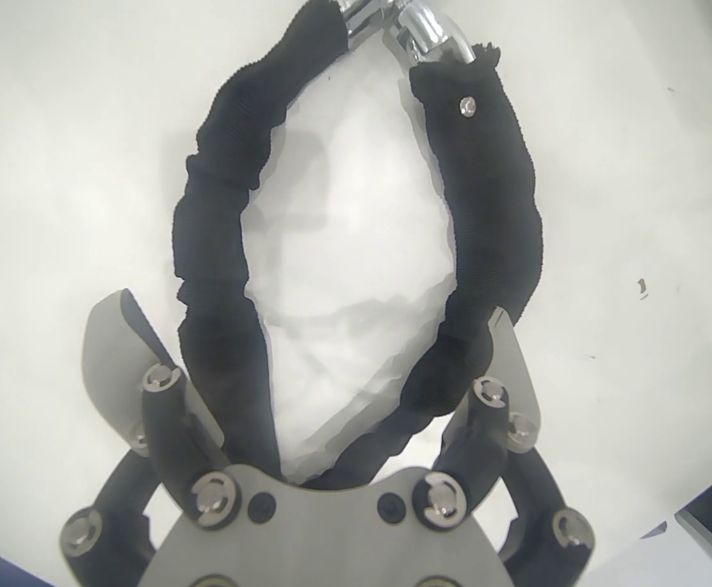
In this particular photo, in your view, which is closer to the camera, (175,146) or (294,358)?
(175,146)

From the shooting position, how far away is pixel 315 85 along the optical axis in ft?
0.382

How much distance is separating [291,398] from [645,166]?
20.2 cm

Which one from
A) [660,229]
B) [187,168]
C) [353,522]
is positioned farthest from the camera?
[660,229]

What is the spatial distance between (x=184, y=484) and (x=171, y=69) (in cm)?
14.1

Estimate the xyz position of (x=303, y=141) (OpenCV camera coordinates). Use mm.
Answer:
(-21, -62, 123)

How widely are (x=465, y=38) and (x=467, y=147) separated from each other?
0.124ft

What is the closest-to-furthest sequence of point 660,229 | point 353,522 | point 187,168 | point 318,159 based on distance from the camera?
point 353,522 → point 187,168 → point 318,159 → point 660,229

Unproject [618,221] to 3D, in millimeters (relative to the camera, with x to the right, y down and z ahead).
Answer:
(122, -33, 145)

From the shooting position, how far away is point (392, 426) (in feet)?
0.528

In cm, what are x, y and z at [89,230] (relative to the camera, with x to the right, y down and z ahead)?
(-12.1, -2.9, 12.6)

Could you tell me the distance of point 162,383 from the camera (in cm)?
7.7

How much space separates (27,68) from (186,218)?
9.6cm

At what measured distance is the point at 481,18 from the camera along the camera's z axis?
0.372 ft

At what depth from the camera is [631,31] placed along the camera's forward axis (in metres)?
0.118

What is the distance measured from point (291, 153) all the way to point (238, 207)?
3.2cm

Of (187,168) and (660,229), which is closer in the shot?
(187,168)

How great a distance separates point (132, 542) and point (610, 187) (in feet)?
0.681

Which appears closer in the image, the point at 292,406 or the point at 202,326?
the point at 202,326

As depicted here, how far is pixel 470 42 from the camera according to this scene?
116 mm

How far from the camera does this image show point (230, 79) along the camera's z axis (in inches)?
3.74

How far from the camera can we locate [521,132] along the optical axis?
121 mm

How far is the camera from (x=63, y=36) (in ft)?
0.329
